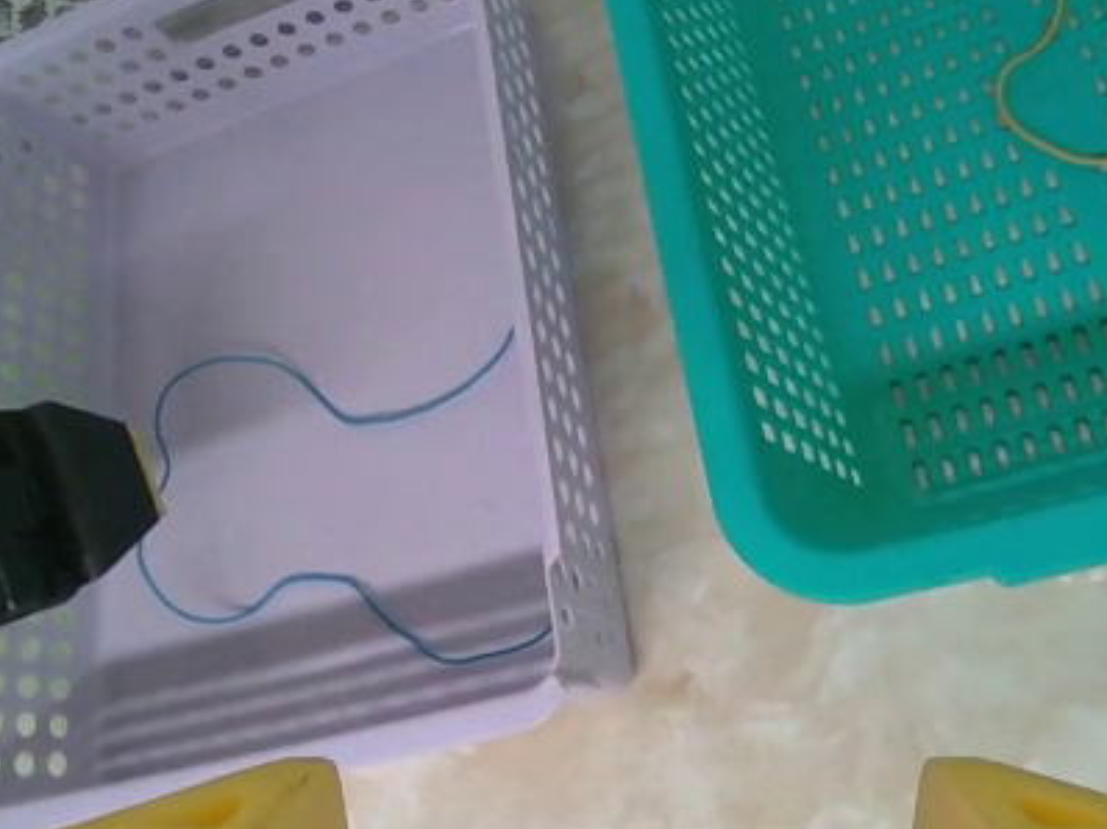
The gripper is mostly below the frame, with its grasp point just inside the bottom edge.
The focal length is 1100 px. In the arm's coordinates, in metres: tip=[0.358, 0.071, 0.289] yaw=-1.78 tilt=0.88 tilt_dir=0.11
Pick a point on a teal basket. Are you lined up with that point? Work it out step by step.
Teal basket: pixel (977, 357)
Spot straight below the gripper: (944, 816)
Offset right in the picture ~ 0.027 m
Offset up in the picture ~ 0.147 m
Picture right, in the arm's axes = (cos(yaw), sin(yaw)) = (cos(-1.78), sin(-1.78)) = (-0.208, -0.978)
Picture up, in the arm's axes = (-sin(yaw), cos(yaw)) = (0.978, -0.208)
Move = offset right * picture right + offset up * picture up = 0.027 * (-0.208, -0.978) + 0.147 * (0.978, -0.208) = (0.138, -0.057) m
Target = tip + move = (0.358, 0.071) + (0.138, -0.057) = (0.496, 0.014) m
Distance to move = sqrt(0.138**2 + (-0.057)**2) = 0.149 m
Lined up (within 0.02 m)? 0.149 >= 0.02, so no
